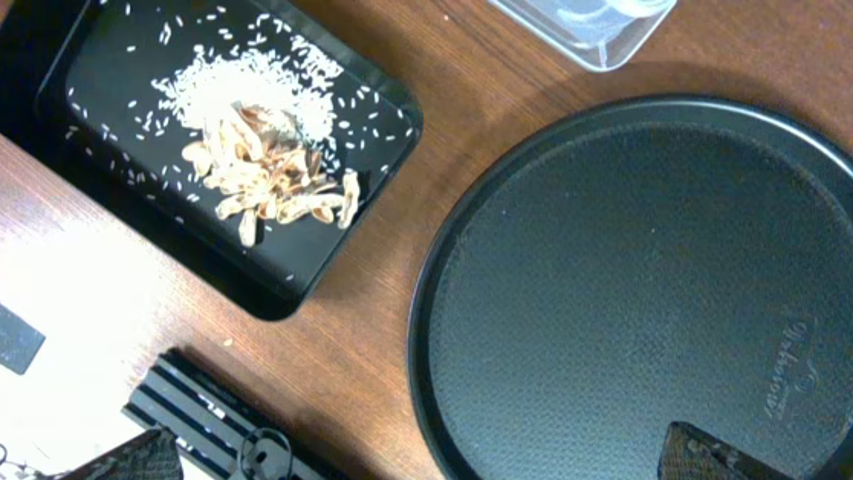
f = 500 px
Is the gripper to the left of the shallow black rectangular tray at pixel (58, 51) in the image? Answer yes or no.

No

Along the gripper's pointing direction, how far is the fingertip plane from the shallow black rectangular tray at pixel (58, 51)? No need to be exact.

33 cm

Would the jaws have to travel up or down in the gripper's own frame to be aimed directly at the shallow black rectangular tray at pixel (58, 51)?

Up

